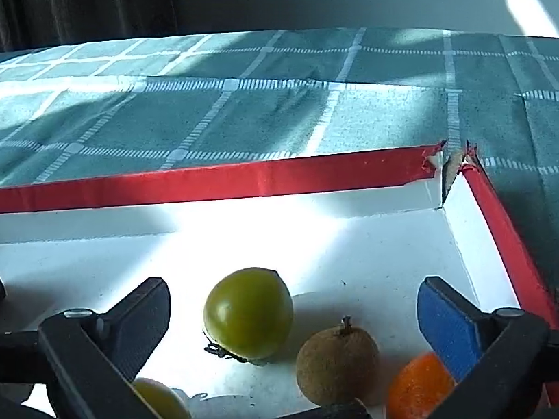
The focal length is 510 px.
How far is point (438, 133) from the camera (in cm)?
33.4
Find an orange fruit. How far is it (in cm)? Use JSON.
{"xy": [417, 392], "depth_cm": 13.8}
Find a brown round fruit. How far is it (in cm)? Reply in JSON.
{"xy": [338, 365], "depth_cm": 15.9}
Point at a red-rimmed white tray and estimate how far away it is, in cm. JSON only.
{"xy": [177, 183], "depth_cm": 25.4}
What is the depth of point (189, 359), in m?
0.19
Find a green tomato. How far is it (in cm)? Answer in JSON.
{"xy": [249, 313], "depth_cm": 17.9}
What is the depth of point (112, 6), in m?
1.17
